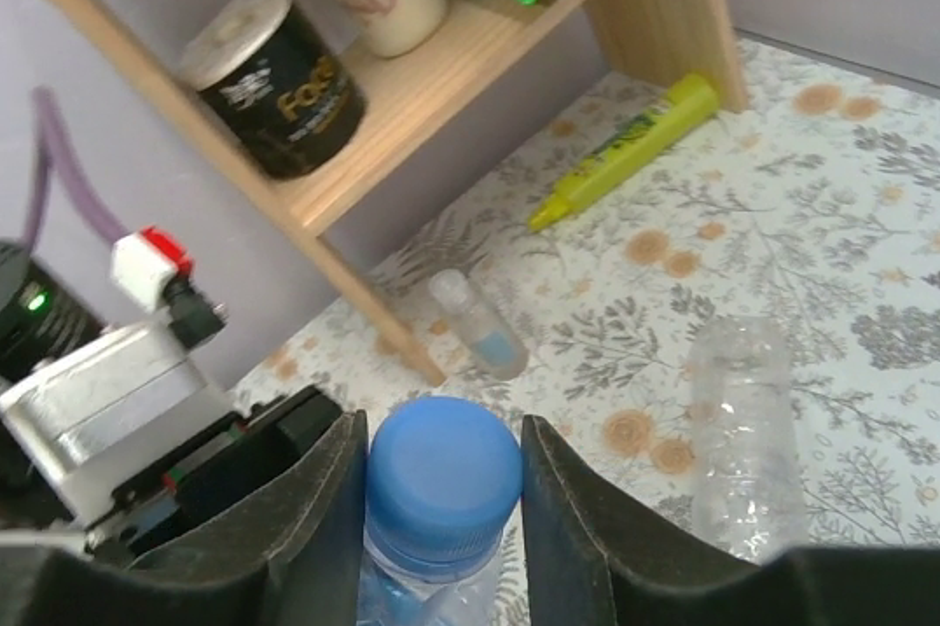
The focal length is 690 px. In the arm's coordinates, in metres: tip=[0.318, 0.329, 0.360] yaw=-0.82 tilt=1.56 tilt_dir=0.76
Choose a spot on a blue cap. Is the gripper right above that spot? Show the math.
Blue cap: at (444, 457)
Going straight down, the gripper lands at: (448, 429)
Offset right in the picture ≈ 0.003 m
Offset up in the picture ≈ -0.013 m
Picture right, in the arm's axes = (cos(yaw), sin(yaw)) = (cos(-0.82), sin(-0.82)) = (0.682, -0.731)
Picture up, in the arm's axes = (-sin(yaw), cos(yaw)) = (0.731, 0.682)
Move = offset right × picture right + offset up × picture up = 0.003 × (0.682, -0.731) + (-0.013) × (0.731, 0.682) = (-0.007, -0.011) m
Target = tip + move = (0.318, 0.329) + (-0.007, -0.011) = (0.311, 0.318) m
Length of the move = √((-0.007)² + (-0.011)²) = 0.013 m
Lined up (within 0.02 m)? 0.013 < 0.02, so yes
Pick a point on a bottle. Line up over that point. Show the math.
Bottle: at (746, 507)
Going straight down, the gripper lands at: (448, 429)
Offset right in the picture ≈ 0.035 m
Offset up in the picture ≈ 0.099 m (measured in the arm's xy plane; from this camera angle, the point appears below the landing spot)
Picture right, in the arm's axes = (cos(yaw), sin(yaw)) = (cos(-0.82), sin(-0.82)) = (0.682, -0.731)
Picture up, in the arm's axes = (-sin(yaw), cos(yaw)) = (0.731, 0.682)
Move = offset right × picture right + offset up × picture up = 0.035 × (0.682, -0.731) + 0.099 × (0.731, 0.682) = (0.096, 0.042) m
Target = tip + move = (0.318, 0.329) + (0.096, 0.042) = (0.414, 0.371) m
Length of the move = √(0.096² + 0.042²) = 0.105 m
Lined up before moving (within 0.02 m)? 0.105 ≥ 0.02, so no
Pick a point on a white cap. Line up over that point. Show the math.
White cap: at (448, 285)
Going straight down, the gripper lands at: (448, 429)
Offset right in the picture ≈ -0.127 m
Offset up in the picture ≈ 0.292 m
Picture right, in the arm's axes = (cos(yaw), sin(yaw)) = (cos(-0.82), sin(-0.82)) = (0.682, -0.731)
Picture up, in the arm's axes = (-sin(yaw), cos(yaw)) = (0.731, 0.682)
Move = offset right × picture right + offset up × picture up = -0.127 × (0.682, -0.731) + 0.292 × (0.731, 0.682) = (0.127, 0.292) m
Target = tip + move = (0.318, 0.329) + (0.127, 0.292) = (0.445, 0.621) m
Length of the move = √(0.127² + 0.292²) = 0.318 m
Lined up before moving (within 0.02 m)? 0.318 ≥ 0.02, so no
